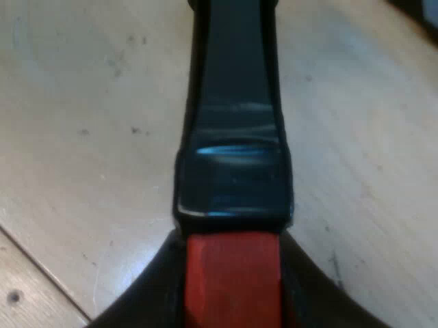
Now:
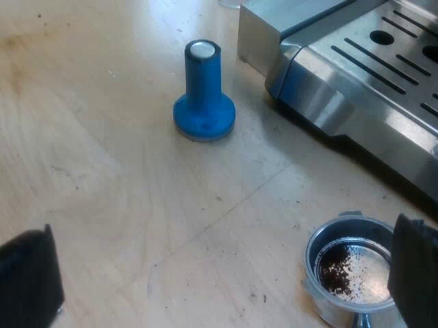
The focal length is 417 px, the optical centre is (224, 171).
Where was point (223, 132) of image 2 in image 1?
out of view
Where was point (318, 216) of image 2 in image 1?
out of view
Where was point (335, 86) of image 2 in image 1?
out of view
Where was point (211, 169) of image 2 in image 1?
out of view
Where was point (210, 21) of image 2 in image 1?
out of view
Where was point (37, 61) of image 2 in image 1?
out of view
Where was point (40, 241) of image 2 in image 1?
on the gripper
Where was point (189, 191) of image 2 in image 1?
out of view
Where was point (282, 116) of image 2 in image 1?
out of view
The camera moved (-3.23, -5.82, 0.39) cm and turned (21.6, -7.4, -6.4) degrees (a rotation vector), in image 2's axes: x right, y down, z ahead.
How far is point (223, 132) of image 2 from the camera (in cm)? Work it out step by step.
Match in image 1: out of view, so can't triangulate
Estimated depth ≈ 32.9 cm
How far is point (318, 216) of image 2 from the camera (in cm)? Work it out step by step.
Match in image 1: out of view, so can't triangulate
Estimated depth ≈ 29.3 cm
